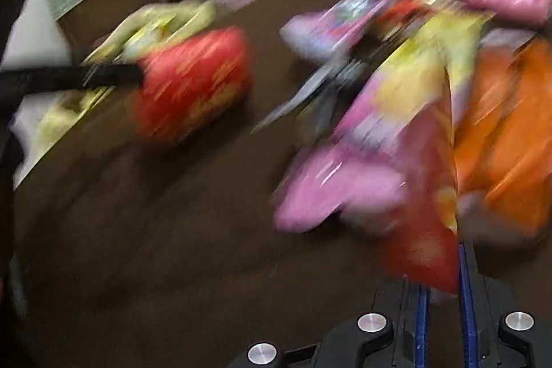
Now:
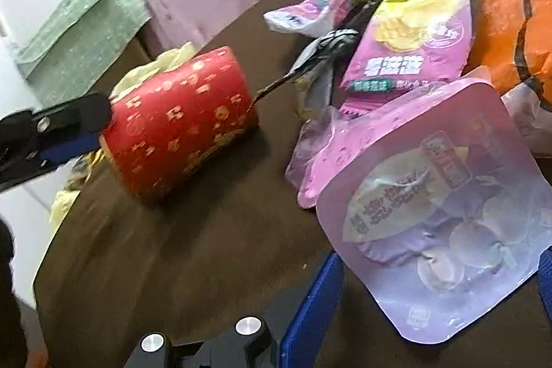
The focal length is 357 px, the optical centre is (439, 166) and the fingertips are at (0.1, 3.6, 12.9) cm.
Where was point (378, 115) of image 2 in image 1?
[357, 170]
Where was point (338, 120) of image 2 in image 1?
[325, 157]
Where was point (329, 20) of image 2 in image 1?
[342, 49]
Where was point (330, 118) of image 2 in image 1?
[319, 153]
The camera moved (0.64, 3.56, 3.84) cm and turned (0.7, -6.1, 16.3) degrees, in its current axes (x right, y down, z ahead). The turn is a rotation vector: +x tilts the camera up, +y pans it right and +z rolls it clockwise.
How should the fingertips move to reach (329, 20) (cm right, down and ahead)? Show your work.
Same point in image 1: (342, 49)
Lens distortion: too large to triangulate
Depth ≈ 20.4 cm
Right of the camera ≈ -6.9 cm
Down from the camera ≈ -9.2 cm
From the fingertips = (right, down, depth) - fingertips = (-6.9, -9.2, 20.4) - (0.1, 3.6, 12.9) = (-7.0, -12.8, 7.5) cm
Would the fingertips close on that exact spot? no
